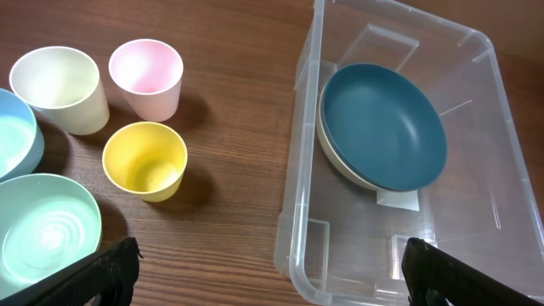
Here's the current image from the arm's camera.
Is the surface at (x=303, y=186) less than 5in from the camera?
no
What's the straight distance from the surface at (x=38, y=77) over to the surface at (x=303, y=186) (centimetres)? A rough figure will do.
around 30cm
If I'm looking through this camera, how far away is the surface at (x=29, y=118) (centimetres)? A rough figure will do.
around 31cm
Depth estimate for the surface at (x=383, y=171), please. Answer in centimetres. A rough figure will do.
around 41cm
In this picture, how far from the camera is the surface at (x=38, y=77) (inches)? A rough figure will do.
around 12in
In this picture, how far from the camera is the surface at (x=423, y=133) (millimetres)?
around 412mm
